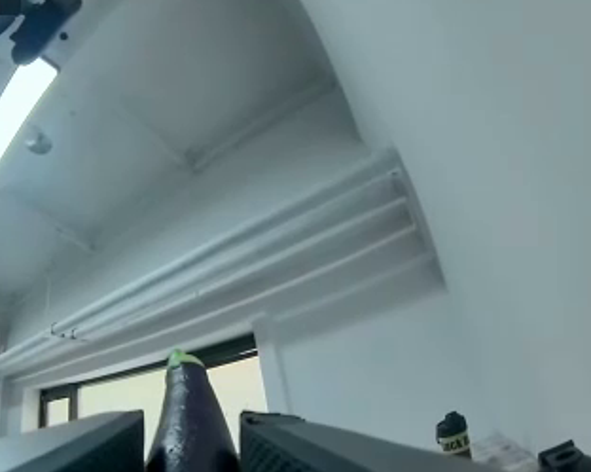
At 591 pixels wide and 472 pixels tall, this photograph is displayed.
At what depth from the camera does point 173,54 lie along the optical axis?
1.699 meters

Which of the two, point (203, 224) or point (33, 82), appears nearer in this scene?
point (33, 82)

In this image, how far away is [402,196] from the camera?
1.439 meters

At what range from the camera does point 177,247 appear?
6.587 ft

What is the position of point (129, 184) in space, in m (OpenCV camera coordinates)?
(-1.470, -0.514, 2.314)

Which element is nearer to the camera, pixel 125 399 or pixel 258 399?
pixel 258 399

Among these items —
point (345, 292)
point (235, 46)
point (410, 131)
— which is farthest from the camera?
point (235, 46)

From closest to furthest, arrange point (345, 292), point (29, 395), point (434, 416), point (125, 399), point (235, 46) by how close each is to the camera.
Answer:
1. point (434, 416)
2. point (345, 292)
3. point (235, 46)
4. point (125, 399)
5. point (29, 395)

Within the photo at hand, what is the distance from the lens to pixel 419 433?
1168mm

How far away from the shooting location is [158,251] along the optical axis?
2074mm

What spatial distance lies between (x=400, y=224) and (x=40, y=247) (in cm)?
348.2

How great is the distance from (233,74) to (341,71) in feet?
3.419

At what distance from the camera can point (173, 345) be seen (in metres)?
1.810

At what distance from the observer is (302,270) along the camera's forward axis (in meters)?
1.725

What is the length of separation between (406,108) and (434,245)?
27.30 inches

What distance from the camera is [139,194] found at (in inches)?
95.86

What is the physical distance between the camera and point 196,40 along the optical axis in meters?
1.697

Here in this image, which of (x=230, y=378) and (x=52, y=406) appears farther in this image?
(x=52, y=406)

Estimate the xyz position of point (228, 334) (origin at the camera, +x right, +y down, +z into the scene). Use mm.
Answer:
(-426, 662, 1820)

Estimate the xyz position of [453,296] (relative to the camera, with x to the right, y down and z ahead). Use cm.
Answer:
(73.5, 25.4, 132.2)

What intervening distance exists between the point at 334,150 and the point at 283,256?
751 millimetres

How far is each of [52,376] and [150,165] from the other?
2.642 m

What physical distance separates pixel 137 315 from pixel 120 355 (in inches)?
24.64
